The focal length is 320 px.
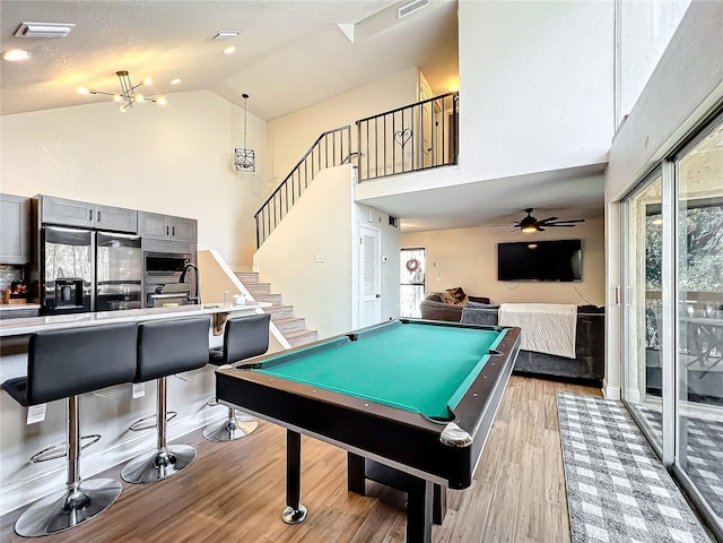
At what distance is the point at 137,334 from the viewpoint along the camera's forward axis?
1978mm

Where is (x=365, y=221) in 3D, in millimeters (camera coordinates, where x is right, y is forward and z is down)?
(64, 5234, -813)

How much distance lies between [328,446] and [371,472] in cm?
84

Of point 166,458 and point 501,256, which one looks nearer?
point 166,458

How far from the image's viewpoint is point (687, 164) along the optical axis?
85.5 inches

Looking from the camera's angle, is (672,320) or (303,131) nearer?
(672,320)

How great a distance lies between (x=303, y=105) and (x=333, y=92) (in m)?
0.85

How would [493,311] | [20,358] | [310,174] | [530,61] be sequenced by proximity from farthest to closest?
[310,174]
[493,311]
[530,61]
[20,358]

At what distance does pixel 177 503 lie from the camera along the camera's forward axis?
75.3 inches

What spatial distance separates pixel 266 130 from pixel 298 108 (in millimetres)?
1021

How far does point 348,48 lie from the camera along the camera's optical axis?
515 centimetres

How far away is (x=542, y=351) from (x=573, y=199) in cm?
244

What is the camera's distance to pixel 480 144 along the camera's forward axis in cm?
385

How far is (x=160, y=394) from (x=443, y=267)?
7.00m

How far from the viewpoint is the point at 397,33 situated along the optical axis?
4.90 m

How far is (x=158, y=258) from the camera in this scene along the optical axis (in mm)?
4676

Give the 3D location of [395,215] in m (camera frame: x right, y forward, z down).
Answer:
(0.65, 6.14, -1.06)

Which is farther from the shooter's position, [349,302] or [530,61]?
[349,302]

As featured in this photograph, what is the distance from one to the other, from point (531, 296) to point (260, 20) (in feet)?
23.0

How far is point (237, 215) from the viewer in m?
6.75

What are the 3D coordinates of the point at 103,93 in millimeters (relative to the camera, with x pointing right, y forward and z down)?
(-2972, 3727, -2049)

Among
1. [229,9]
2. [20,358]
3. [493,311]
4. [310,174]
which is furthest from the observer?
[310,174]

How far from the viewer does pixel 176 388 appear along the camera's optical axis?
8.90 feet
